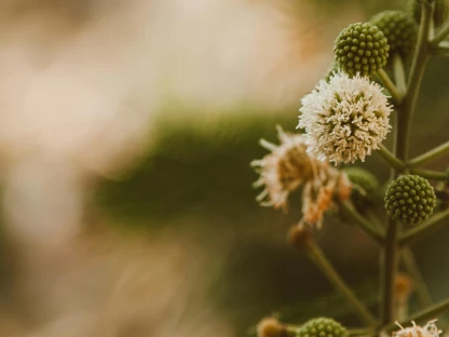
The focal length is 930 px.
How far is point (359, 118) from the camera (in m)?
0.142
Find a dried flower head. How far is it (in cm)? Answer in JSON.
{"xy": [297, 175], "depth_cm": 16.6}
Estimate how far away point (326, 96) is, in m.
0.145
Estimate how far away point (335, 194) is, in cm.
15.9
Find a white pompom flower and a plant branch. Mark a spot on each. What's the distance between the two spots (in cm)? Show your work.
White pompom flower: pixel (344, 118), depth ≈ 14.2 cm
Plant branch: pixel (338, 281), depth ≈ 16.3 cm
Difference in the image plane ≈ 2.9 cm
Depth difference = 16.3 - 14.2 = 2.1 cm
Straight-line distance = √(difference in the image plane² + depth difference²) = √(2.9² + 2.1²) = 3.6 cm
